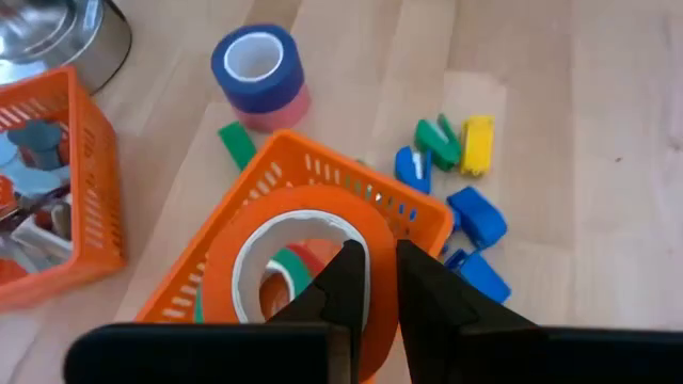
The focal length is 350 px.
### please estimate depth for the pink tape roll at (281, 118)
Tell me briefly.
Estimated at 255 mm.

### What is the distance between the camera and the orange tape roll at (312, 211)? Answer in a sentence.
I'd estimate 109 mm.

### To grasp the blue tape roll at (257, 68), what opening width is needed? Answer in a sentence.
I'd put it at 57 mm.

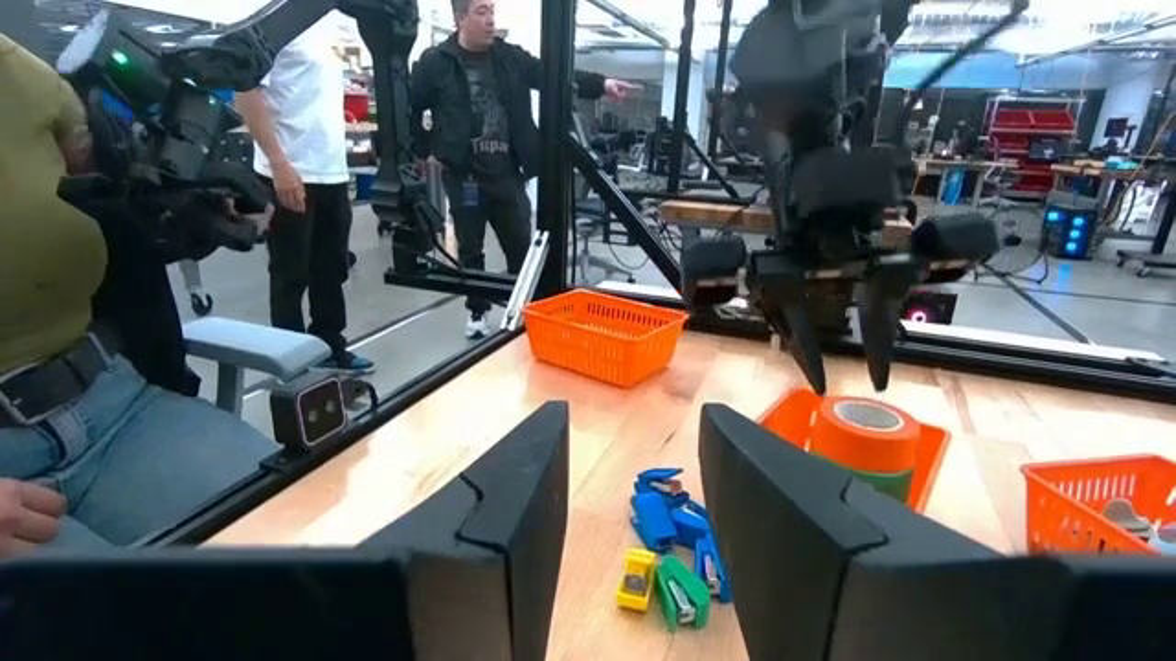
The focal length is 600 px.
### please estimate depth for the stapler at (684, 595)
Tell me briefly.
Estimated at 321 mm.

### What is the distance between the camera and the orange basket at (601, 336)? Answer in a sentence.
I'd estimate 584 mm.

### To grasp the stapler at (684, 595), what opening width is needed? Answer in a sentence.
I'd put it at 27 mm.

